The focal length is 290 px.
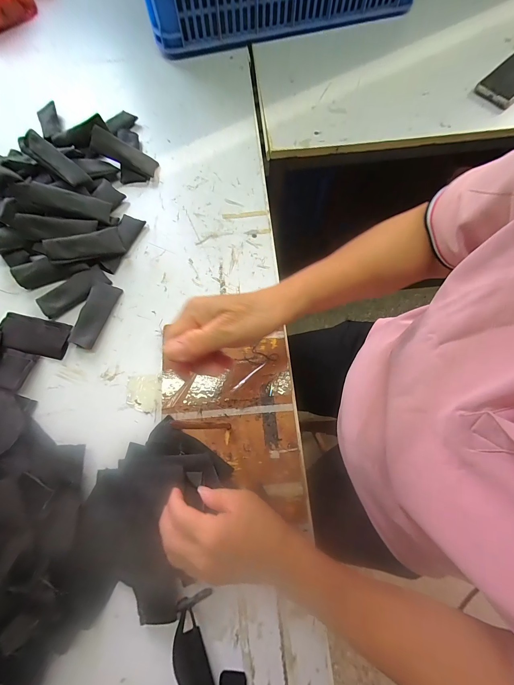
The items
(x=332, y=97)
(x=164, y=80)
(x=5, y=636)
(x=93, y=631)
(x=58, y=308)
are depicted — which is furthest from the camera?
(x=164, y=80)

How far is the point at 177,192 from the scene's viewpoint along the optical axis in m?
0.522

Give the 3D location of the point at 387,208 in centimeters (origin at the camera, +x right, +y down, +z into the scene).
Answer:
(35.0, -36.2, 78.8)

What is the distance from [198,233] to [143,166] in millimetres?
160

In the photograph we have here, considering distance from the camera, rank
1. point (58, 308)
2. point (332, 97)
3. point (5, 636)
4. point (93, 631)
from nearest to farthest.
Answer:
point (5, 636), point (93, 631), point (58, 308), point (332, 97)

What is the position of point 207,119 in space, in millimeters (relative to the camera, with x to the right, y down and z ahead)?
(-111, -503, 662)

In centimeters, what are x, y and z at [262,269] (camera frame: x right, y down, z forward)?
(0.9, -11.9, 47.7)

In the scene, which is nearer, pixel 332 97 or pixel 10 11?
pixel 332 97

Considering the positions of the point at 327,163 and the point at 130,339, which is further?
the point at 327,163

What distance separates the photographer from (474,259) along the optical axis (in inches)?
9.32

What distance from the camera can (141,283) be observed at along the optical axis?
472 millimetres

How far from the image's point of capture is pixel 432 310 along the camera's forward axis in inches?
10.65

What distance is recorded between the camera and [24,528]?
30.7 centimetres

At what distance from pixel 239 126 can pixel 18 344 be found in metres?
0.552

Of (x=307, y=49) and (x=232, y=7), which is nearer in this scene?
(x=232, y=7)

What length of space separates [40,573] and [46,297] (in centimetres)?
34.9

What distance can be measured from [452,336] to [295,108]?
0.552 meters

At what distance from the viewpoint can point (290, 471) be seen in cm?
37.2

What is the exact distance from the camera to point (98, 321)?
44.4 cm

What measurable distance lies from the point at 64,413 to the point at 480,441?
471 millimetres

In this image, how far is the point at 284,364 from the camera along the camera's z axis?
1.370ft

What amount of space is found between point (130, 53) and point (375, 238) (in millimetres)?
700

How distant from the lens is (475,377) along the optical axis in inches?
8.64
